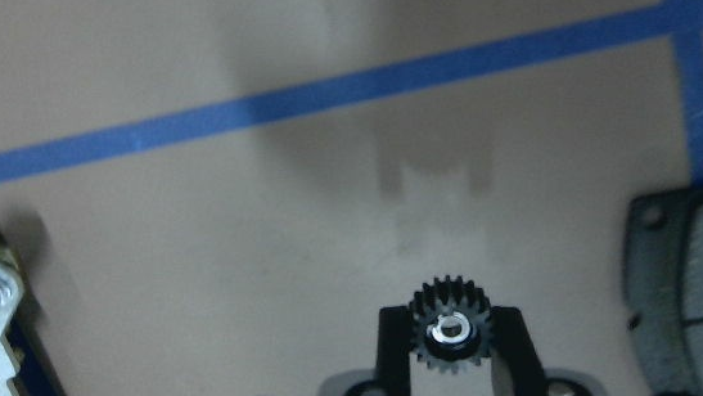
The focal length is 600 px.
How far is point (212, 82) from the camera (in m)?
0.18
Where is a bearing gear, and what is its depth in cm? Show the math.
Location: (453, 309)
Opposite edges: (448, 276), (453, 371)
Size in pixels = sqrt((453 - 448)^2 + (371 - 276)^2) = 95 px
True size ≈ 2.3 cm
Depth = focal length * true size / size in pixels = 600 * 2.3 / 95 = 14.5 cm
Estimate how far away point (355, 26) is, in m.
0.17
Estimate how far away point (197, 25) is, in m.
0.17
